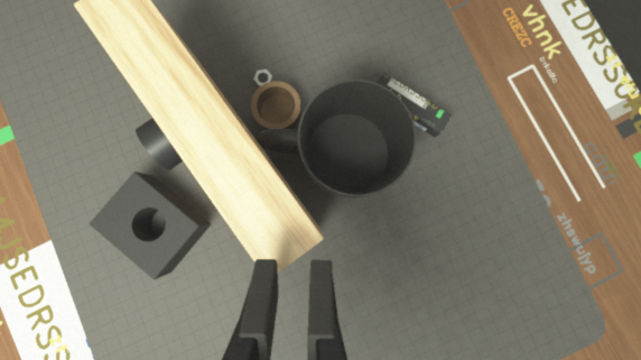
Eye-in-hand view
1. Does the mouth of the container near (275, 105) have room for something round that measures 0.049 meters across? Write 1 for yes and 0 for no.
0
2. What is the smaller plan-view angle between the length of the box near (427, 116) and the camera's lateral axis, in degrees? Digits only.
34
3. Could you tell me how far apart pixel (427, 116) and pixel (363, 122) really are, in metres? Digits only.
0.049
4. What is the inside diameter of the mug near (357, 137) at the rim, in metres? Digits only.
0.070
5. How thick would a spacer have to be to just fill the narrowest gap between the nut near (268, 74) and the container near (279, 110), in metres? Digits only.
0.005
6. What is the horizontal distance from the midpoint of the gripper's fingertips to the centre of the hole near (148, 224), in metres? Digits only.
0.108
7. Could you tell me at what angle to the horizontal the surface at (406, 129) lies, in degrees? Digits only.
89
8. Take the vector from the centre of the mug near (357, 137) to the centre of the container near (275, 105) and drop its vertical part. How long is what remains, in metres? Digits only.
0.064
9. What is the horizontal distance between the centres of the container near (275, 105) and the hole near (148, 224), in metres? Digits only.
0.123
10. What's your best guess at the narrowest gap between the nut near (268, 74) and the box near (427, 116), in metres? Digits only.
0.079
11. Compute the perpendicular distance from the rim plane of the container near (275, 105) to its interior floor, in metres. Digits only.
0.018
